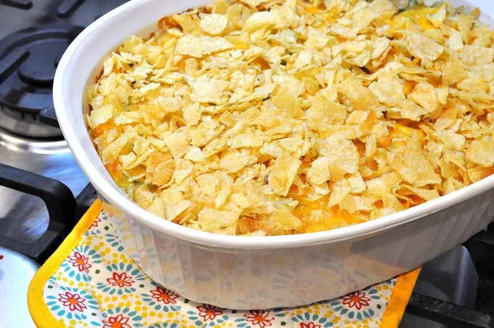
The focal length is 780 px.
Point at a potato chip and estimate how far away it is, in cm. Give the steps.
Location: (200, 45)
Edge pixels: (175, 46), (232, 44)
Size in pixels = √((232 − 175)² + (46 − 44)²) = 57 px
Real size ≈ 3.5 cm
Depth = focal length × real size / size in pixels = 780 × 3.5 / 57 = 47.9 cm
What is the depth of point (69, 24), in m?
0.58
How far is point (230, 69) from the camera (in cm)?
45.9
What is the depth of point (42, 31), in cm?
56.5
